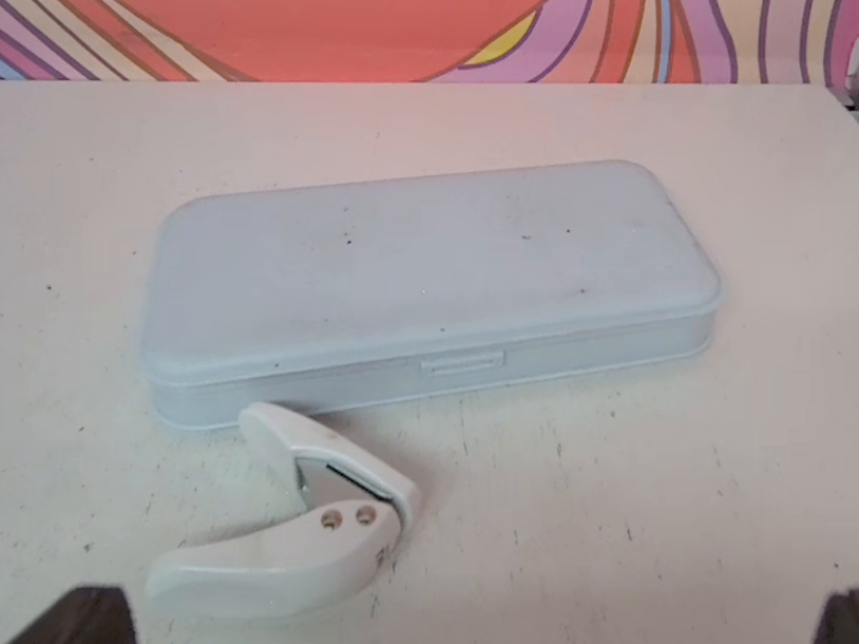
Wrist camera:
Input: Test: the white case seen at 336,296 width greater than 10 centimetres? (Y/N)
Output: N
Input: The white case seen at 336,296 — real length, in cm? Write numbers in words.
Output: twenty centimetres
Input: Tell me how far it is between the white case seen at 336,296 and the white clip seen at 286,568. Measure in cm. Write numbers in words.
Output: eight centimetres
